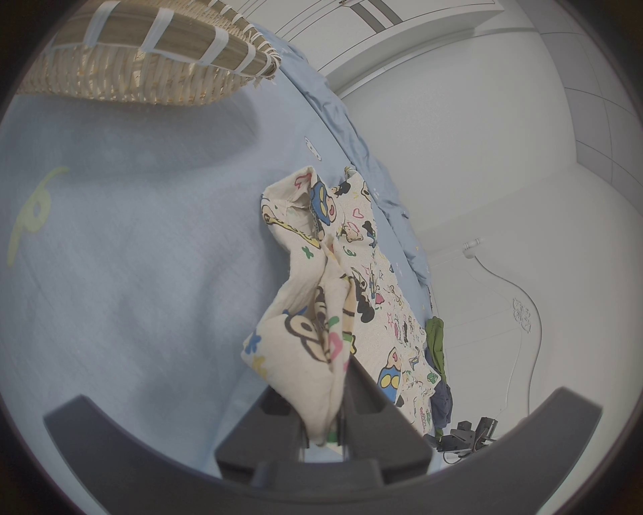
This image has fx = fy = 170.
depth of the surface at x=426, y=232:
169 centimeters
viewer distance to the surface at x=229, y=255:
10 centimeters
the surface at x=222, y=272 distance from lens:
9 centimeters
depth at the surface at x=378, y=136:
128 centimeters
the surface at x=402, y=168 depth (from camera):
140 centimeters
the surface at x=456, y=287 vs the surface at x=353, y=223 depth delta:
78 centimeters
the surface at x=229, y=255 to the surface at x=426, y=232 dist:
201 centimeters
